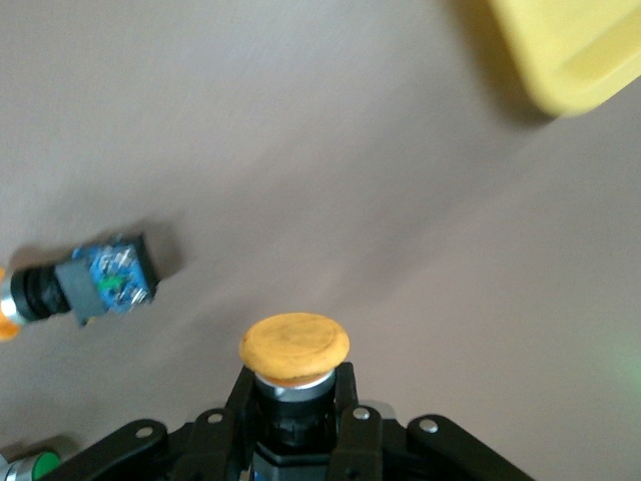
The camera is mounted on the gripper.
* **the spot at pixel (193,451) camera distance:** 3.7 inches
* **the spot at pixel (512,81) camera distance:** 9.3 inches
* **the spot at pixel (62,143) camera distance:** 7.8 inches
